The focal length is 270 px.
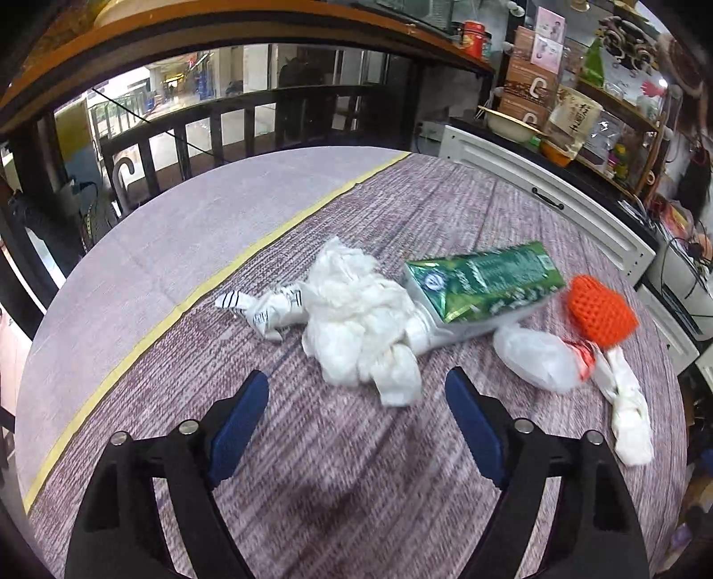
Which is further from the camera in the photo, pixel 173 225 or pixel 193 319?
pixel 173 225

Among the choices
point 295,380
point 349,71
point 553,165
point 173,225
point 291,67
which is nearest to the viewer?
point 295,380

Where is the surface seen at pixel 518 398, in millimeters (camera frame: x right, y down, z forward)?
(110, 68, 155)

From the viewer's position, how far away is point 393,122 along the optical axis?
1.164 metres

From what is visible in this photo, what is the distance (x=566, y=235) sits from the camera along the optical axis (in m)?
0.324

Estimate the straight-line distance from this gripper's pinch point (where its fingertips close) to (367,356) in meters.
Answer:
0.010

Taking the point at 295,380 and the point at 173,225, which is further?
the point at 173,225

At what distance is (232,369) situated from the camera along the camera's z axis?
15.3 cm

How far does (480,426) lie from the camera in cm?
7.6

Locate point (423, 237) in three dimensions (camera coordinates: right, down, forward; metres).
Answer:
(0.066, -0.062, 0.263)

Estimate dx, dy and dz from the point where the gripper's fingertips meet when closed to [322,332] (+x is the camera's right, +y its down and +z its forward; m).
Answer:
(-0.018, -0.017, 0.010)

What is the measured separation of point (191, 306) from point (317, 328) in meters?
0.112

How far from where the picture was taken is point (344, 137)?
4.010ft

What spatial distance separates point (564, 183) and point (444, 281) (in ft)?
2.457

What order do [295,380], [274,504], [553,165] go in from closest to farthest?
1. [274,504]
2. [295,380]
3. [553,165]

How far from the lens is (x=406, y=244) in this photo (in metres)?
0.252

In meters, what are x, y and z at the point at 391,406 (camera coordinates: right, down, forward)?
(0.020, 0.062, 0.149)

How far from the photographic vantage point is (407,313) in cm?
14.8

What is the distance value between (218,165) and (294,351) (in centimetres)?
101.7

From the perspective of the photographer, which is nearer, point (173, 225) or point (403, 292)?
point (403, 292)

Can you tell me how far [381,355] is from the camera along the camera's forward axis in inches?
5.39

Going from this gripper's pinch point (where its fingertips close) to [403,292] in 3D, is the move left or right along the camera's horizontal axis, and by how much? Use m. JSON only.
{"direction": "right", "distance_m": 0.025}

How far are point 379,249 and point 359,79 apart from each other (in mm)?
1428

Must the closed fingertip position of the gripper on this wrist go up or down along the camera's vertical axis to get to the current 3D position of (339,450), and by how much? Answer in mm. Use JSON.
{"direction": "down", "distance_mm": 45}

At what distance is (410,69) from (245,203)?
48.60 inches

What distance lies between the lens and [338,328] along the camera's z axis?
139 millimetres

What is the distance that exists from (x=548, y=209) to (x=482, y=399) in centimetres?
45.2
